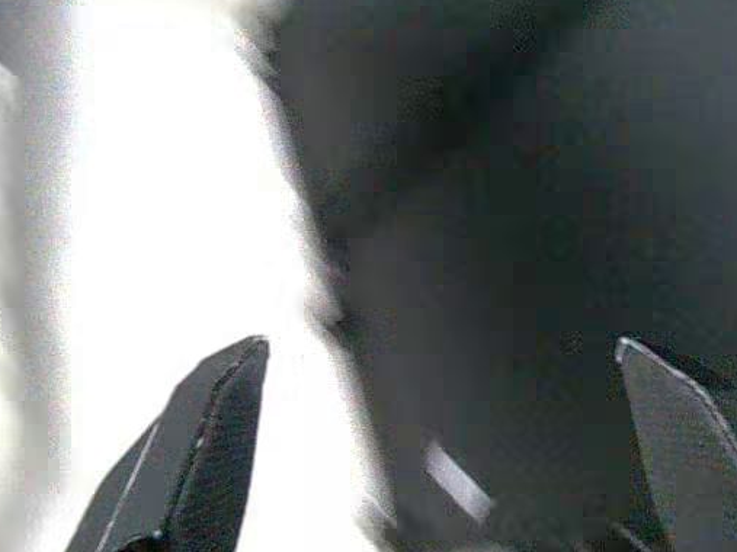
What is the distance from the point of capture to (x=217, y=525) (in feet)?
0.27

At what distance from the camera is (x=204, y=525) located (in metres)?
0.08

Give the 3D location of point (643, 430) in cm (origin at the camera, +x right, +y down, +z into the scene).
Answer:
(4.8, 2.7, 10.2)

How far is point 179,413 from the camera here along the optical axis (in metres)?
0.08

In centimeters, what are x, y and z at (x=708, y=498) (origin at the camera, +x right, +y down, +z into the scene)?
(4.7, 3.1, 8.0)

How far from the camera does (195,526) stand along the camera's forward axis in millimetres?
75

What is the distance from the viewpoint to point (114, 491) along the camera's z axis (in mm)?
74

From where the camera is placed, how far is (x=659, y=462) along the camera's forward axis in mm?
96

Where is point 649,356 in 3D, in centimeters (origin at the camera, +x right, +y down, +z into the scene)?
(4.8, 1.4, 10.0)

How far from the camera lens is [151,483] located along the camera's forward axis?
0.07m

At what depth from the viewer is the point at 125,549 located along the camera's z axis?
0.07 meters

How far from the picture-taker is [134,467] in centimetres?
7.7
